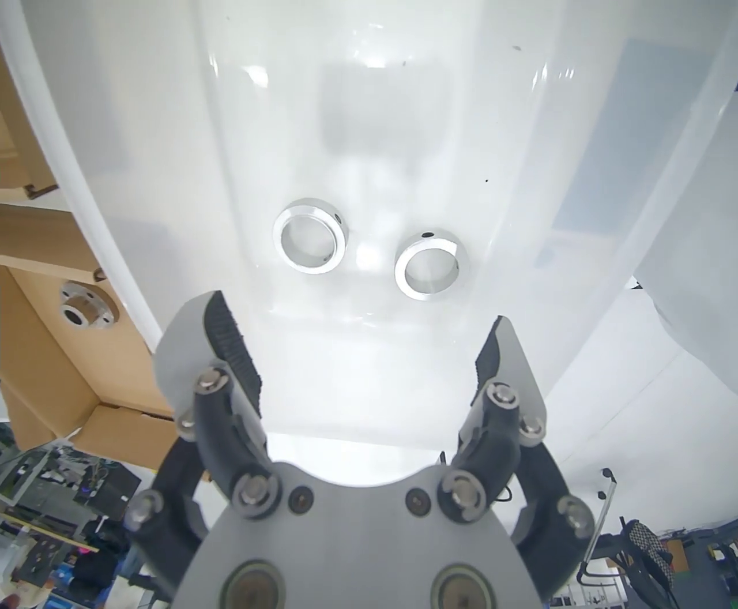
I want to know how far the spot at 83,403 is from the spot at 603,334. (in cm) Number only. 169
Tell me which of the spot at 603,334 and the spot at 454,91 is more distant from the lens. spot at 603,334
Estimate how far from the lens the spot at 348,190 is. (in cm) Number only. 17
Checking: how far is the spot at 454,91 from the spot at 275,301 (cm)? Number only. 19
Which object lies further away from the lens, the spot at 83,403 or the spot at 223,444? spot at 83,403
Measure the spot at 348,190 to the spot at 223,444, straight line. (in cm) Number only. 15
So how far away from us is the spot at 347,116 in this picture (cm)? Number only. 15
Give me the depth of the spot at 275,301. (in cm) Number only. 23
